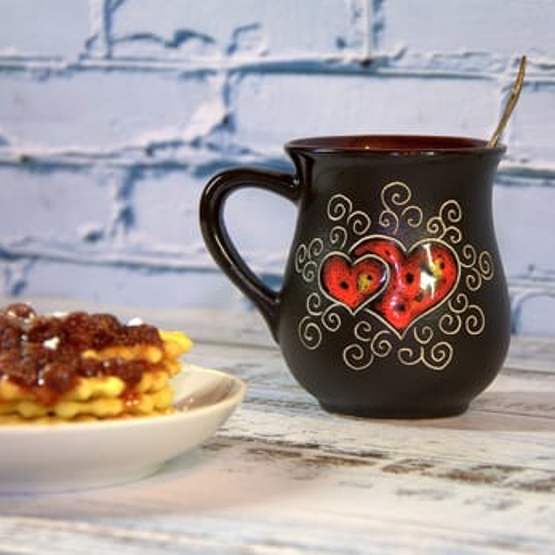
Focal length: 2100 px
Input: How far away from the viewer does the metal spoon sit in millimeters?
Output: 841
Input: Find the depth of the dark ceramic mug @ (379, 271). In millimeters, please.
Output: 795
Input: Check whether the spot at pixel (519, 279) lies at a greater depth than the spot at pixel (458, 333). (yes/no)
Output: Yes
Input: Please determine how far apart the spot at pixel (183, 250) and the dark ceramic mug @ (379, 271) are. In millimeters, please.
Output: 349
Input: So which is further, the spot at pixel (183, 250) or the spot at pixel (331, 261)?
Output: spot at pixel (183, 250)
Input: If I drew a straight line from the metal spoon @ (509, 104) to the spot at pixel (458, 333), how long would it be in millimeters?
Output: 104
